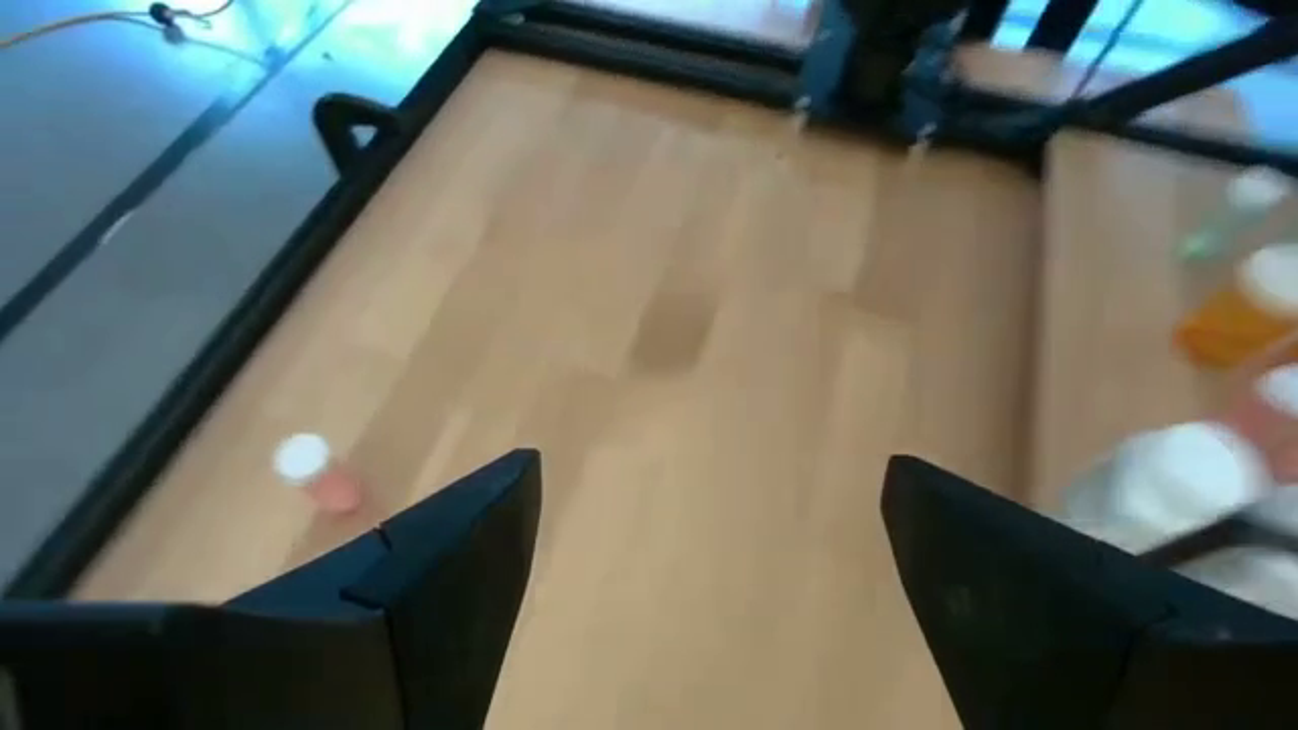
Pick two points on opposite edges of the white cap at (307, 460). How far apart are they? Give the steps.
Actual size ≈ 2.8 cm
Endpoints: (274, 460), (329, 460)
Size in pixels = 329 − 274 = 55 px
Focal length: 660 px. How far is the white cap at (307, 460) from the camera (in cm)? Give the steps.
Distance from the camera = focal length × actual size ÷ size in pixels = 660 × 2.8 ÷ 55 = 33.6 cm
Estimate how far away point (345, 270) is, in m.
0.482
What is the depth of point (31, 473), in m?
1.276
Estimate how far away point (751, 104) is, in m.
0.603
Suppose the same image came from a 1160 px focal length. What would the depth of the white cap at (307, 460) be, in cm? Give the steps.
Distance from the camera = focal length × actual size ÷ size in pixels = 1160 × 2.8 ÷ 55 = 59.1 cm
